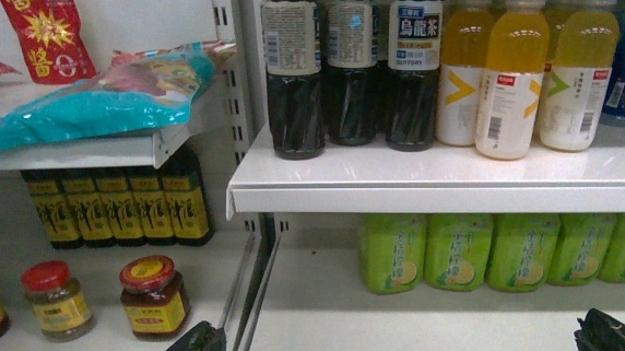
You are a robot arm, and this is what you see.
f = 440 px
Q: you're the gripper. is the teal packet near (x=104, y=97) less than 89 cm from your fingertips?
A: yes
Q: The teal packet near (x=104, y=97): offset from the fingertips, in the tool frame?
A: left: 25.4 cm, then down: 3.5 cm, then forward: 36.1 cm
